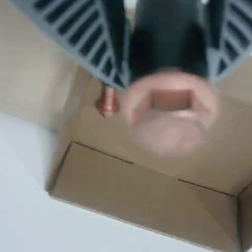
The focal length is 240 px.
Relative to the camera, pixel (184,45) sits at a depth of 4.0 inches.
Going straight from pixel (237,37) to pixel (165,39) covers 1.2 inches.
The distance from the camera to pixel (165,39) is 4.0 inches.
